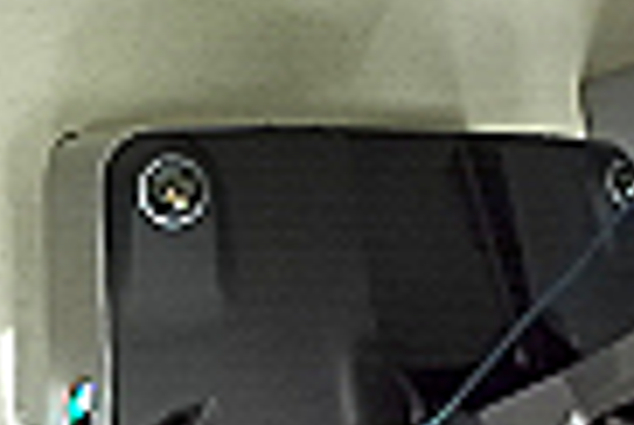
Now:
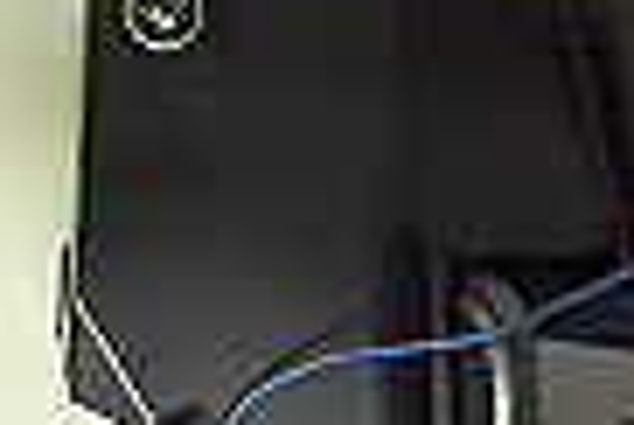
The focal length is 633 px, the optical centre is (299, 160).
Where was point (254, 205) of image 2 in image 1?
[260, 358]
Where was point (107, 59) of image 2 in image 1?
[125, 236]
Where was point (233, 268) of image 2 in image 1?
[248, 417]
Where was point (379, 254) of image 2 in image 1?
[362, 388]
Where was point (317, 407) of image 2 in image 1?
out of view
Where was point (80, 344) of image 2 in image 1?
out of view
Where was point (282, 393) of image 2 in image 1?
out of view
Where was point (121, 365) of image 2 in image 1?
out of view
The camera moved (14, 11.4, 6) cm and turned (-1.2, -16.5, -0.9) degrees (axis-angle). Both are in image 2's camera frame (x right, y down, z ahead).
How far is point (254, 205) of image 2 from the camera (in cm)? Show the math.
Same point in image 1: (260, 358)
Lens distortion: small
With the camera's turn undone = (260, 358) rotated by (1.2, 16.5, 0.9) degrees = (441, 349)
Disparity in x = 441 − 254 = 187 px
Pixels from centre = 441 − 299 = 142 px
Depth = (focal length × move right − pixels from centre × move ahead) / disparity = (633 × 14 − 142 × 6) / 187 = (8862 − 852) / 187 = 8010 / 187 = 42.8 cm
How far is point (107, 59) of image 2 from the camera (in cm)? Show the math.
Same point in image 1: (125, 236)
Lens distortion: small
With the camera's turn undone = (125, 236) rotated by (1.2, 16.5, 0.9) degrees = (311, 219)
Disparity in x = 311 − 107 = 204 px
Pixels from centre = 311 − 299 = 12 px
Depth = (focal length × move right − pixels from centre × move ahead) / disparity = (633 × 14 − 12 × 6) / 204 = (8862 − 72) / 204 = 8790 / 204 = 43.1 cm
